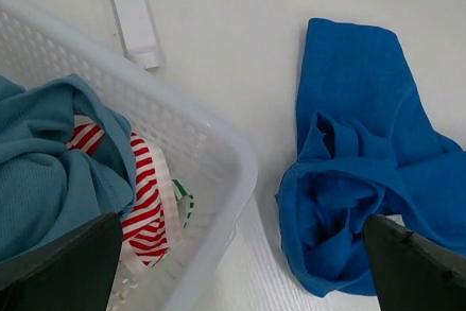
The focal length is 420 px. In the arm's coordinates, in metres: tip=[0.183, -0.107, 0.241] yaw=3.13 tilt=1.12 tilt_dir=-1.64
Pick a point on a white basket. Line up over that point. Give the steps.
White basket: at (2, 34)
Where the gripper would land: (226, 251)
Gap right in the image ≈ -0.182 m
Gap up in the image ≈ 0.169 m
Image right, in the arm's axes = (cos(yaw), sin(yaw)) = (cos(3.13), sin(3.13)) = (-1.000, 0.012)
Image up, in the arm's axes = (-sin(yaw), cos(yaw)) = (-0.012, -1.000)
Move = gap right * image right + gap up * image up = -0.182 * (-1.000, 0.012) + 0.169 * (-0.012, -1.000) = (0.180, -0.171) m
Target = tip + move = (0.183, -0.107) + (0.180, -0.171) = (0.363, -0.278) m
Distance to move = sqrt(0.180^2 + (-0.171)^2) = 0.248 m
Lined up before moving (within 0.02 m)? 0.248 >= 0.02, so no
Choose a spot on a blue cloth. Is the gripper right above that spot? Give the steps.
Blue cloth: at (373, 156)
Where the gripper would land: (226, 251)
Gap right in the image ≈ 0.130 m
Gap up in the image ≈ 0.088 m
Image right, in the arm's axes = (cos(yaw), sin(yaw)) = (cos(3.13), sin(3.13)) = (-1.000, 0.012)
Image up, in the arm's axes = (-sin(yaw), cos(yaw)) = (-0.012, -1.000)
Move = gap right * image right + gap up * image up = 0.130 * (-1.000, 0.012) + 0.088 * (-0.012, -1.000) = (-0.131, -0.086) m
Target = tip + move = (0.183, -0.107) + (-0.131, -0.086) = (0.052, -0.193) m
Distance to move = sqrt((-0.131)^2 + (-0.086)^2) = 0.157 m
Lined up (within 0.02 m)? 0.157 >= 0.02, so no
